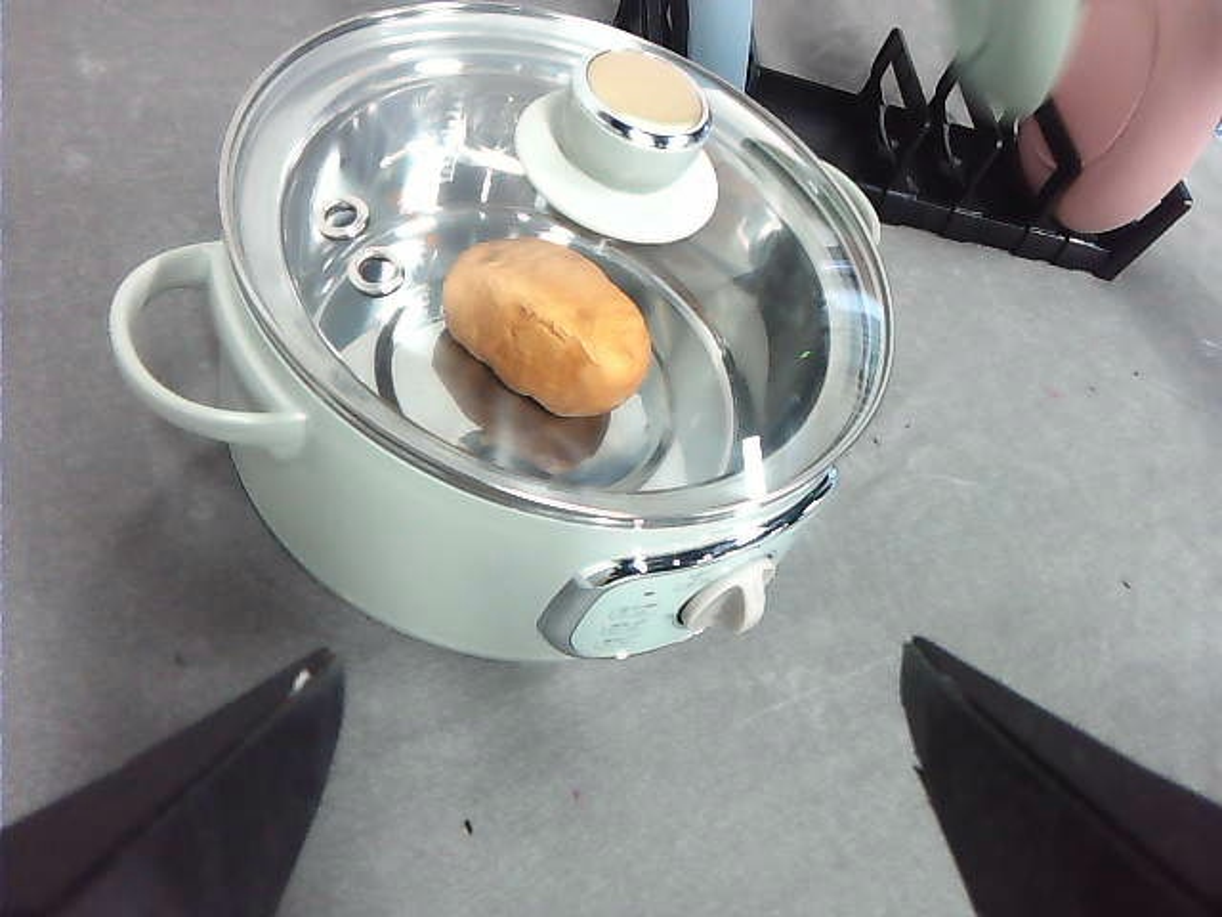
If the image were rotated by two quarter turns, would the black rack @ (940, 176) sit on the left or right?
Answer: left
A vertical line starts at the photo's centre and slides sideways. To reach a side edge without ever crossing the black rack @ (940, 176), which way should it slide, right or left?
Answer: left
